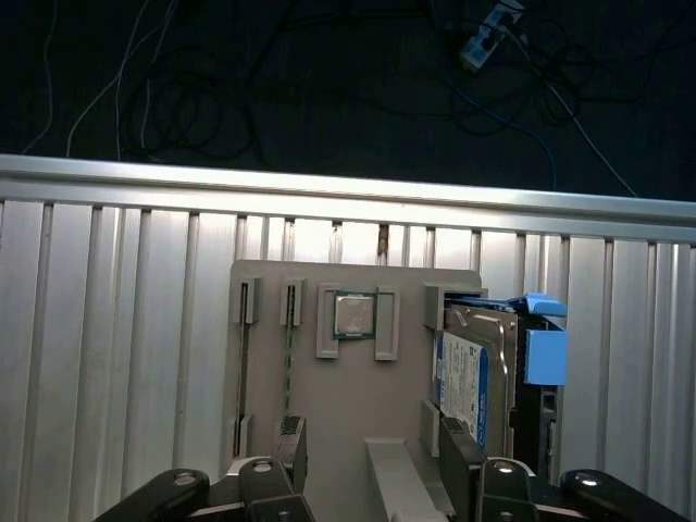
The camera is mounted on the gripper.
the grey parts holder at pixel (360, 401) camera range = 14 inches
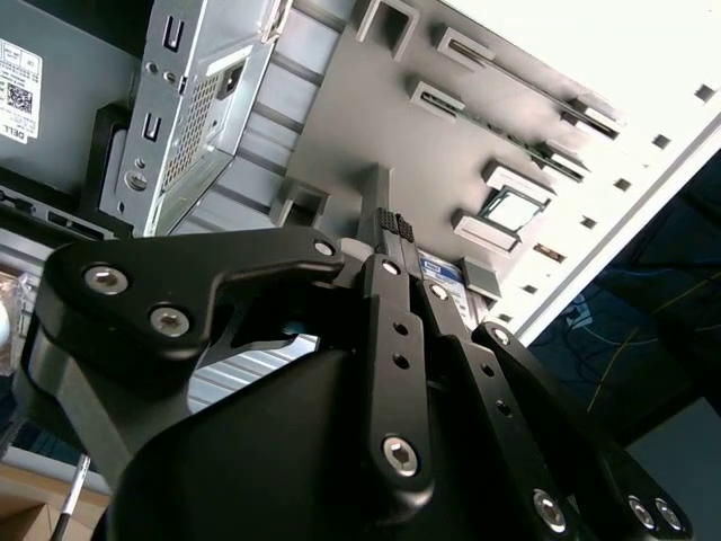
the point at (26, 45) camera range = 7 inches
